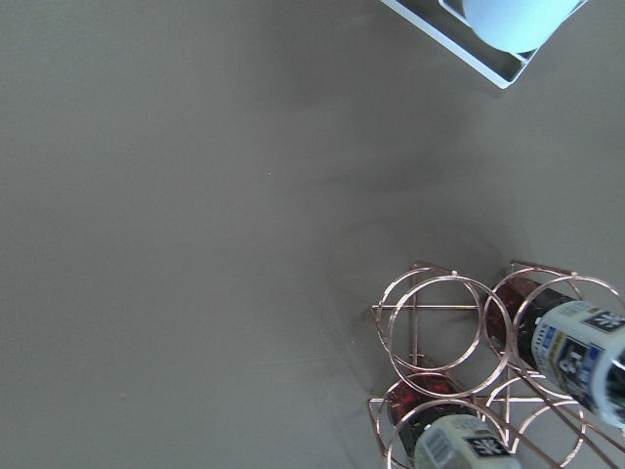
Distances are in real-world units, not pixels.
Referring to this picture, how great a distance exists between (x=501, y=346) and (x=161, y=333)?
11.43 inches

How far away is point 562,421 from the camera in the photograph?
1.328 feet

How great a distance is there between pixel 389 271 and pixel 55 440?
0.333 m

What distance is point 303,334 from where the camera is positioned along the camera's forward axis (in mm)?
401

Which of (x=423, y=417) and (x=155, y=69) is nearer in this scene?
(x=423, y=417)

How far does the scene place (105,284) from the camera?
1.311ft

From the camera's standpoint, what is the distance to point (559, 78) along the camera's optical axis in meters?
0.395

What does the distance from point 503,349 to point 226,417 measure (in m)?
0.246

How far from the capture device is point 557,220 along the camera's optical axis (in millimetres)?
399

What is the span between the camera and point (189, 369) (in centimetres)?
40.2

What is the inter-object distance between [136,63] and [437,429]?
1.242ft

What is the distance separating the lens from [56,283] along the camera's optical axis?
0.399 m

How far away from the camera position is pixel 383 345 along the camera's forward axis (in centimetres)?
40.3

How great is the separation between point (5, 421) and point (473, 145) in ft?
1.579

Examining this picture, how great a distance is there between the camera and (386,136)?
15.60 inches

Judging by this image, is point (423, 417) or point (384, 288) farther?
point (384, 288)

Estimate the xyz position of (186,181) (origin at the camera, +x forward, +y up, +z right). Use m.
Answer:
(0.397, 0.049, -0.111)

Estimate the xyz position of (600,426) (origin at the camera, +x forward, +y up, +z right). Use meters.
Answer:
(0.406, -0.170, 0.258)

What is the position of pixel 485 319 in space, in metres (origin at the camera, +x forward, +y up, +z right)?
(0.389, -0.070, 0.148)

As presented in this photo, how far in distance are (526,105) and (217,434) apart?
0.398 m
